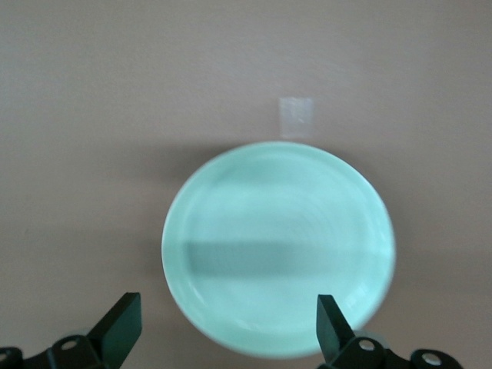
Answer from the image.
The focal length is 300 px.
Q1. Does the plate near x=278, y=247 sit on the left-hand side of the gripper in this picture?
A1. nope

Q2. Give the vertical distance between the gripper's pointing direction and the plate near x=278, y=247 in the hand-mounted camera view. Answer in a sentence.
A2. That's 0.2 cm up, gripper frame.

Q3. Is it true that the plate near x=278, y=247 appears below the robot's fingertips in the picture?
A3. Nope.

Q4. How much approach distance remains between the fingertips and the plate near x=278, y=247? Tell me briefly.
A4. 9.5 cm ahead.

